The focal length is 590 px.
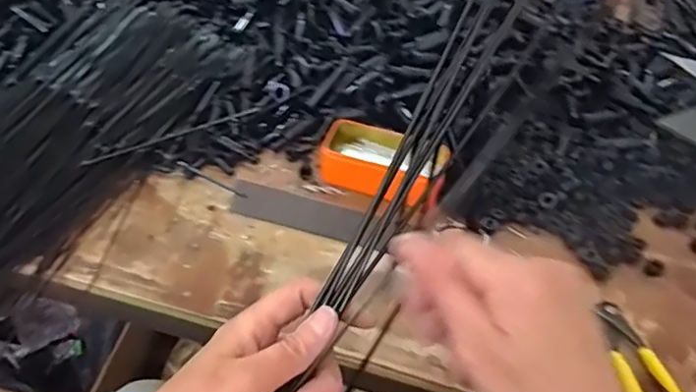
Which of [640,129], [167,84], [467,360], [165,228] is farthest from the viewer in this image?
[640,129]

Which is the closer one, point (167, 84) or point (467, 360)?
point (467, 360)

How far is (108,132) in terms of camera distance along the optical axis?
2.181 ft

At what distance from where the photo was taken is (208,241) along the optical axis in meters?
0.631

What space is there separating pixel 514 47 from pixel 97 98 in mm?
547

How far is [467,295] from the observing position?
0.285 m

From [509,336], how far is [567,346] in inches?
0.91

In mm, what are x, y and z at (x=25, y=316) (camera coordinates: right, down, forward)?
(-637, 238, 1078)

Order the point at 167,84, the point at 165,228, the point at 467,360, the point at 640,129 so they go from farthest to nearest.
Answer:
1. the point at 640,129
2. the point at 167,84
3. the point at 165,228
4. the point at 467,360

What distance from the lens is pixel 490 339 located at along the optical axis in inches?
10.80

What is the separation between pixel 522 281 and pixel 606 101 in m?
0.647

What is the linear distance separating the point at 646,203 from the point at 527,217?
0.150 metres

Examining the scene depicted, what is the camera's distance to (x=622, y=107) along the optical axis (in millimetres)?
839

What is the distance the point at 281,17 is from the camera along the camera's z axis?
2.854 ft

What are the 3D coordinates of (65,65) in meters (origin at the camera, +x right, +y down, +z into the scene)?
(-0.369, -0.170, 0.724)

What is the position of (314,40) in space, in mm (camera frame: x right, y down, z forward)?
(-55, -230, 870)

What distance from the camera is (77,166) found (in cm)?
63.0

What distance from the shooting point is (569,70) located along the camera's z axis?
2.644ft

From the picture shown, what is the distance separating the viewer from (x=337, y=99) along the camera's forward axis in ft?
2.564

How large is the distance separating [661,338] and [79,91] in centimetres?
69.2

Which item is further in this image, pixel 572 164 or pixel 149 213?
pixel 572 164

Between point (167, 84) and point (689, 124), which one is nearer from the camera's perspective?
point (167, 84)

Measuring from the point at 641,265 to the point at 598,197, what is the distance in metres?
0.096
